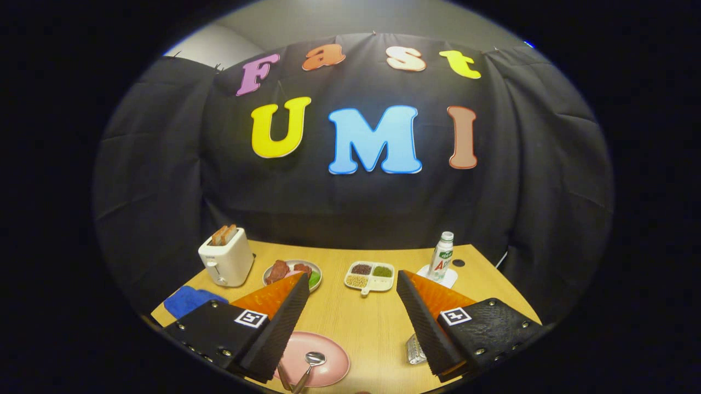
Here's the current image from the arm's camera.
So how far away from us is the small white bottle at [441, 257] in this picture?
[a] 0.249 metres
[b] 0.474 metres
[b]
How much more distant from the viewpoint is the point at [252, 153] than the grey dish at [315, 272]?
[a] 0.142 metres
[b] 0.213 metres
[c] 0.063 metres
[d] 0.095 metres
[a]
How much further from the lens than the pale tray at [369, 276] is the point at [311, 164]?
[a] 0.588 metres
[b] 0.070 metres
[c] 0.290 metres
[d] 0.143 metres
[d]
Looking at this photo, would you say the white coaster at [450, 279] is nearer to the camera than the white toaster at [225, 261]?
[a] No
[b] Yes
[a]
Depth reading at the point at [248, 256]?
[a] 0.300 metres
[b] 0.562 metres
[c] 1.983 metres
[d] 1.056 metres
[b]
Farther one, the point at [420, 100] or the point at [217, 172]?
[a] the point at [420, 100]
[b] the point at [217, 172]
[b]
